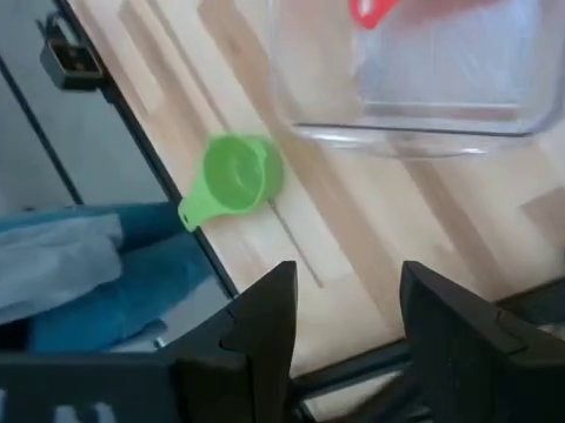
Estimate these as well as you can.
Up or down, and how much, to bring the fingers in line with the basket at (439, 81) in the wrist camera picture? [centimeters] Round it. up: 5 centimetres
How far to the side of the end effector does the basket at (439, 81) lie? [centimeters] Round it. right: 8 centimetres
